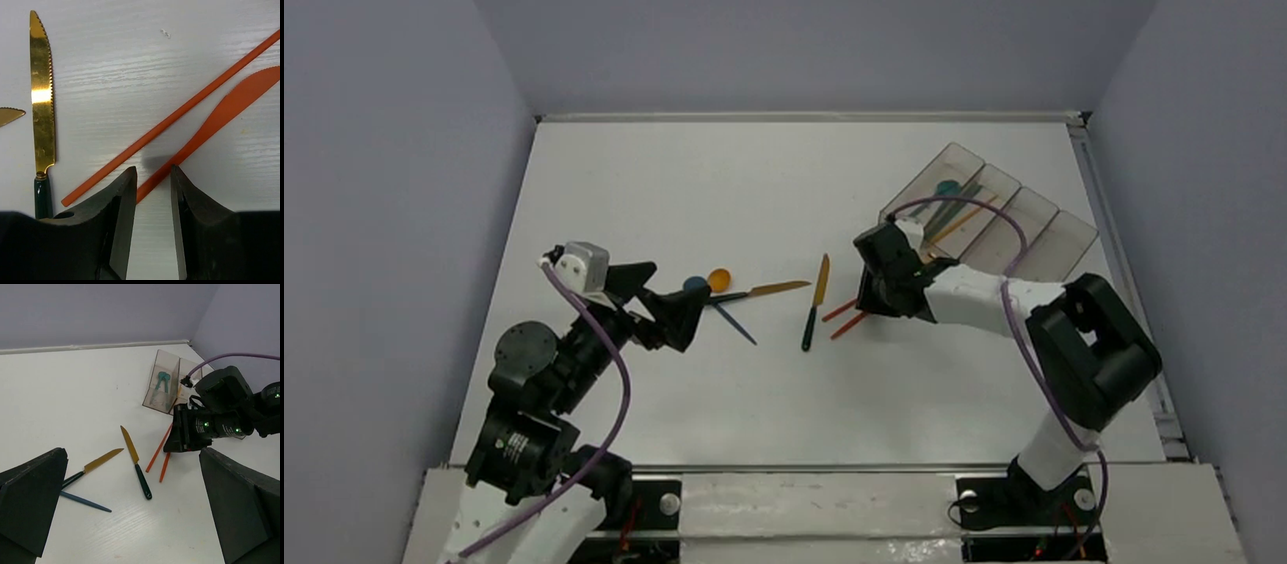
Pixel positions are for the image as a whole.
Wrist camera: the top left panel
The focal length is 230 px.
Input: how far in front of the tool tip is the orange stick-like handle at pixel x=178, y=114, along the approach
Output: About 2.6 centimetres
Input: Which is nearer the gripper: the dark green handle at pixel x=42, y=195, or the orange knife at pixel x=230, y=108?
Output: The orange knife
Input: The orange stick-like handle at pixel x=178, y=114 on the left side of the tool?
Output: Nope
